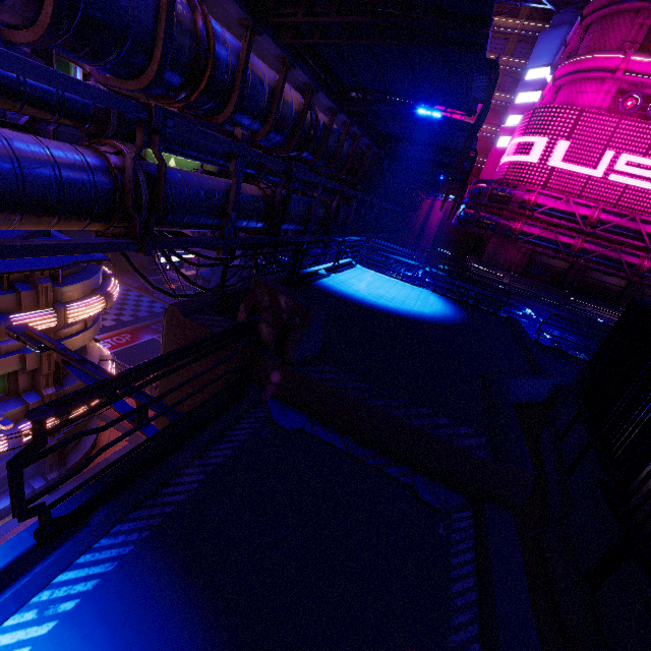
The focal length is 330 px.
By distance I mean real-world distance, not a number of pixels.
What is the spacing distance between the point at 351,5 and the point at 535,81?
158 ft

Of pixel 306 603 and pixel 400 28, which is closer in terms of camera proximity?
pixel 306 603

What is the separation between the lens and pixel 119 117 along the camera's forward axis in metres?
5.79

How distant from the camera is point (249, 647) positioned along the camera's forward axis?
94.0 inches

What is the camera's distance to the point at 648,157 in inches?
1040

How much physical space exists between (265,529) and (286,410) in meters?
1.84

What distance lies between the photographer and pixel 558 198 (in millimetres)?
29781

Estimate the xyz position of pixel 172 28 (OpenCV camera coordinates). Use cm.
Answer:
(-248, -480, 527)

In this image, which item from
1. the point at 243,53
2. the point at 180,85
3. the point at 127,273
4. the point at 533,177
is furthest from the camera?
the point at 127,273

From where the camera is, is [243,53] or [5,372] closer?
[243,53]

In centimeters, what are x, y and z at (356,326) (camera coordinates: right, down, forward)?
(69, 1, 727)

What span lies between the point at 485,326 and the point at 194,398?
908 cm

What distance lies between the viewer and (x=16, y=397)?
1273 centimetres

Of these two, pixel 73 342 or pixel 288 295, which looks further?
pixel 73 342

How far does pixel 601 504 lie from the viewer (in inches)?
128

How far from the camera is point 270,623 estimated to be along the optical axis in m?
2.55

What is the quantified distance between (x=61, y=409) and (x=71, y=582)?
56.0 inches

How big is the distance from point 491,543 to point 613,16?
42197mm

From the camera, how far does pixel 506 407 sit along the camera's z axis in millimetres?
5406

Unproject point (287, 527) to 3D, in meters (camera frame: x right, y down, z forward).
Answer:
(-0.39, 2.04, 3.29)

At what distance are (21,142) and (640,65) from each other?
133 feet

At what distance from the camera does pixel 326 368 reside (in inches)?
202

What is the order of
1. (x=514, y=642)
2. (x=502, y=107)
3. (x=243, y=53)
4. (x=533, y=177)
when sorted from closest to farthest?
(x=514, y=642) < (x=243, y=53) < (x=533, y=177) < (x=502, y=107)
